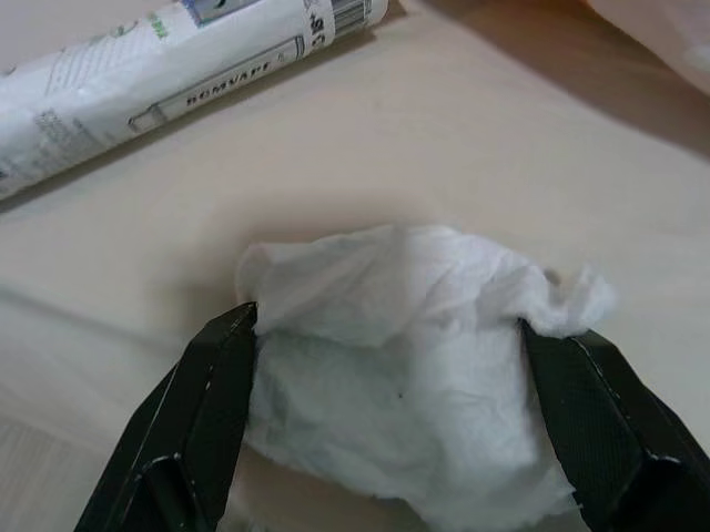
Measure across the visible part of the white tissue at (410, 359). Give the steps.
Real size ≈ 5.2 cm
Endpoints: (384, 496), (436, 228)
Size in the image = sqrt((436 - 384)^2 + (496 - 228)^2) = 273 px
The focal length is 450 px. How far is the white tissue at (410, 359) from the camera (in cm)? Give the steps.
Depth = focal length * real size / size in the image = 450 * 5.2 / 273 = 8.6 cm
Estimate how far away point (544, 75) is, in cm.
12.0
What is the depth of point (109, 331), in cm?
10.0
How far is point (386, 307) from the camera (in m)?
0.085
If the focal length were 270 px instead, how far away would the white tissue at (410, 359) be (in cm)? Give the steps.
Depth = focal length * real size / size in the image = 270 * 5.2 / 273 = 5.1 cm
